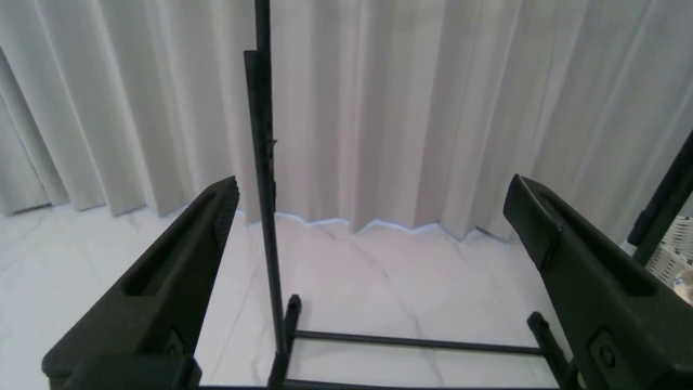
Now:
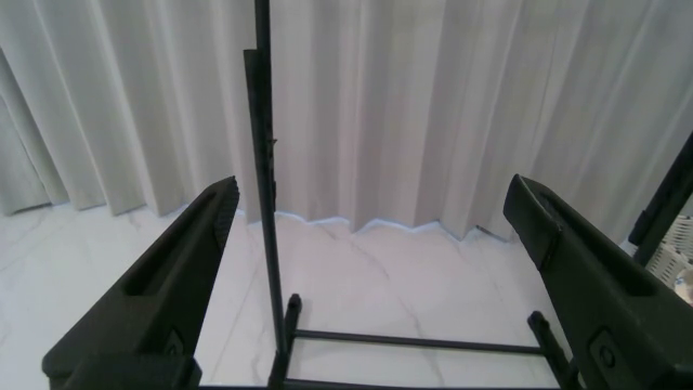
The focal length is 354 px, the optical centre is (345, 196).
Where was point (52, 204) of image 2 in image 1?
[52, 204]
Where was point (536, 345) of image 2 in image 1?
[536, 345]
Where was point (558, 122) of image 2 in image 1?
[557, 123]
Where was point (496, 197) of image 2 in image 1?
[496, 198]
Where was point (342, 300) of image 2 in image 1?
[342, 301]
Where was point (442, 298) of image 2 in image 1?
[442, 299]
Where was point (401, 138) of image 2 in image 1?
[400, 138]
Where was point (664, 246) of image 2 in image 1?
[663, 246]
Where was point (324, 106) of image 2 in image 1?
[324, 107]
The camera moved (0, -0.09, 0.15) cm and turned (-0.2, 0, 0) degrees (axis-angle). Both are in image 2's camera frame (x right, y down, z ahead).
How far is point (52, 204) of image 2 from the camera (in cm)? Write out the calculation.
Same point in image 1: (52, 204)
Lens distortion: small
Without the rotation = (52, 204) rotated by (0.2, 0, 0) degrees = (52, 203)
Disparity in y = 203 - 204 = -1 px, too small to triangulate
Depth by eye ≈ 141.8 cm
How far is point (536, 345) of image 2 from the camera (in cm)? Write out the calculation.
Same point in image 1: (536, 345)
Lens distortion: small
Without the rotation = (536, 345) rotated by (0.2, 0, 0) degrees = (536, 344)
Disparity in y = 344 - 345 = -1 px, too small to triangulate
Depth by eye ≈ 97.8 cm
